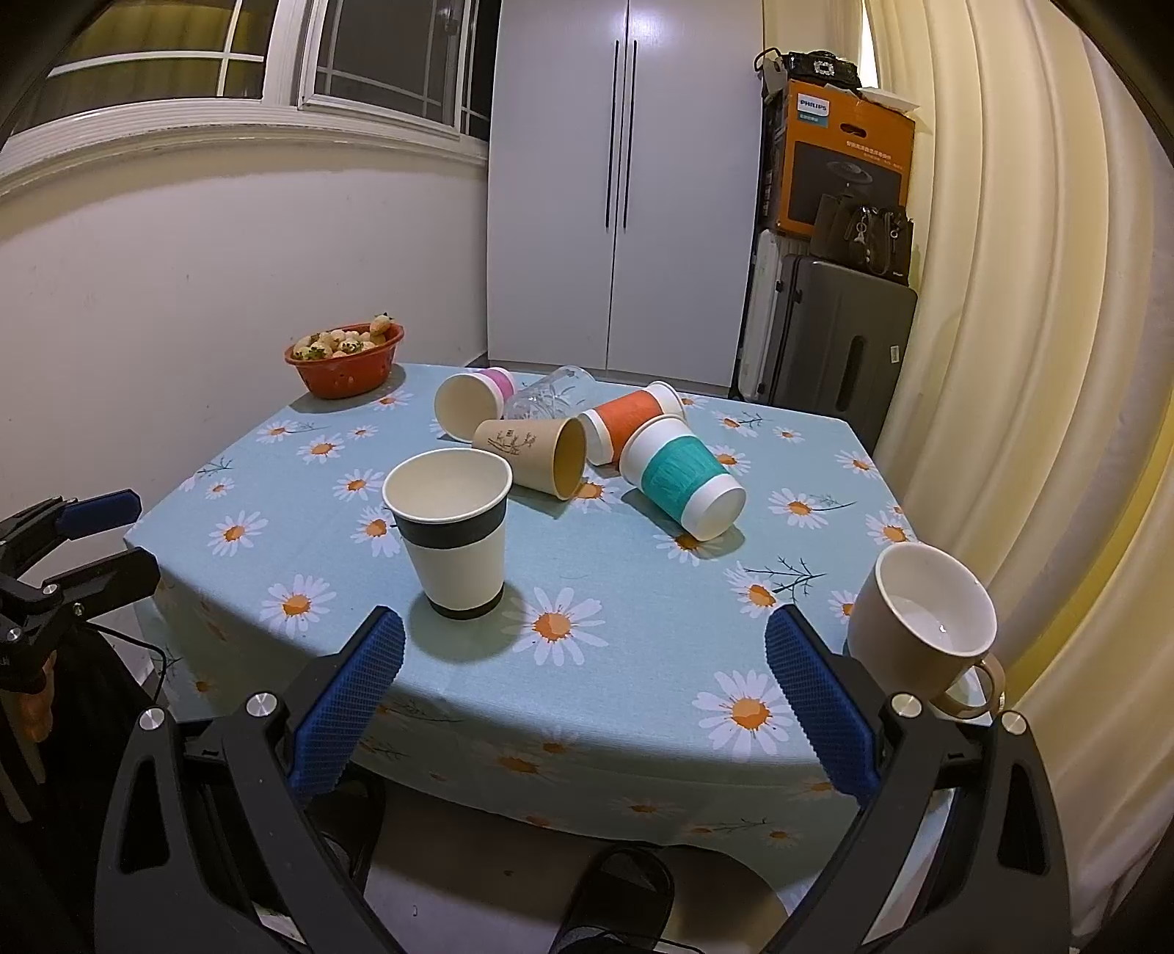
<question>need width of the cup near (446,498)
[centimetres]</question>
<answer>6.0 centimetres</answer>
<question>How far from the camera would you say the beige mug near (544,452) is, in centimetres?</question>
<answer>35.6 centimetres</answer>
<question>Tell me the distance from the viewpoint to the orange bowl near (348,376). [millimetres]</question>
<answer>537 millimetres</answer>
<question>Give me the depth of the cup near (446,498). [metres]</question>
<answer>0.271 metres</answer>
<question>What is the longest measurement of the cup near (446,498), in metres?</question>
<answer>0.105 metres</answer>
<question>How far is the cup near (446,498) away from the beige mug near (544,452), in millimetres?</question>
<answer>107 millimetres</answer>
